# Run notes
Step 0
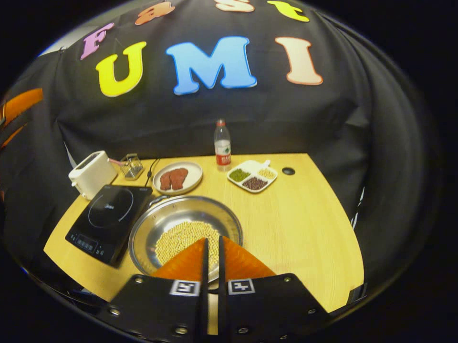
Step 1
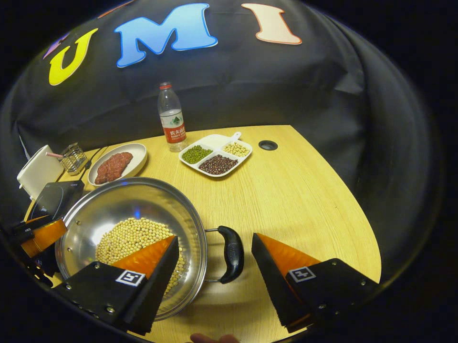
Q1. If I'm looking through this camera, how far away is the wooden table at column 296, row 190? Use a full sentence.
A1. The wooden table at column 296, row 190 appears at a camera distance of 28.6 cm.

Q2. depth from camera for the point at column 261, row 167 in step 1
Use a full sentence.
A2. In camera coordinates, the point at column 261, row 167 in step 1 has a depth of 35.0 cm.

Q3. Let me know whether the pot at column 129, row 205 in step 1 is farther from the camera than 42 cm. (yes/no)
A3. no

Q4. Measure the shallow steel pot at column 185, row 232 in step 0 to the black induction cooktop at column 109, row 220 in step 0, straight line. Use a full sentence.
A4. As the crow flies, the shallow steel pot at column 185, row 232 in step 0 to the black induction cooktop at column 109, row 220 in step 0 is 24.9 cm.

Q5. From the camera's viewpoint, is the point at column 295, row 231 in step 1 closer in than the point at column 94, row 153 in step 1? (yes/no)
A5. yes

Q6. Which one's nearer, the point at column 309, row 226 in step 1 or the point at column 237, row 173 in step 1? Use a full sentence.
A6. Between the point at column 309, row 226 in step 1 and the point at column 237, row 173 in step 1, the one more in the foreground is the point at column 309, row 226 in step 1.

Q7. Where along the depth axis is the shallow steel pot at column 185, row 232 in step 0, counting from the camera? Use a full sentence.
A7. From the lens, the shallow steel pot at column 185, row 232 in step 0 is about 37.6 cm away.

